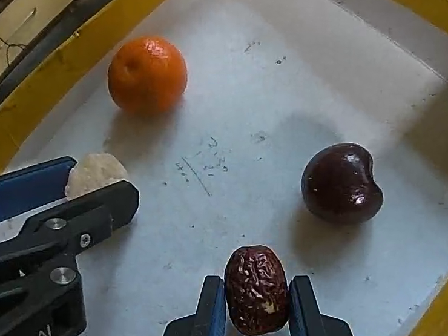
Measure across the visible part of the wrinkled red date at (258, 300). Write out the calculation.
Physical size ≈ 2.8 cm
Edges: (250, 246), (263, 334)
Apparent size = √((263 - 250)² + (334 - 246)²) = 89 px
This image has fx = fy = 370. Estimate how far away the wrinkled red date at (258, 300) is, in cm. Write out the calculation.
Distance from the camera = focal length · physical size / apparent size = 370 · 2.8 / 89 = 11.6 cm
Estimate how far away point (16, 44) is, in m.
1.274
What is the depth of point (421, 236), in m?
0.132
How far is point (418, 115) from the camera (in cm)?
14.4
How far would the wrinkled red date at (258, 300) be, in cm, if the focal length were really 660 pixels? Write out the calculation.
Distance from the camera = focal length · physical size / apparent size = 660 · 2.8 / 89 = 20.8 cm
